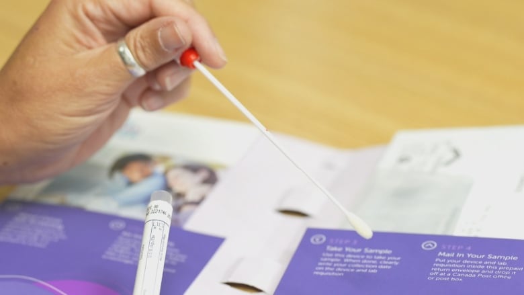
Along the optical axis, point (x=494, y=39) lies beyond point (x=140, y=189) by 3 inches.
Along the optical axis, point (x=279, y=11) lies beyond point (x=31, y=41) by 7 inches.
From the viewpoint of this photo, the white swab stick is 18 inches away.
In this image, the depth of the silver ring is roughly 19 inches.
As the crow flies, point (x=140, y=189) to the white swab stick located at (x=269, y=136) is 4 inches.
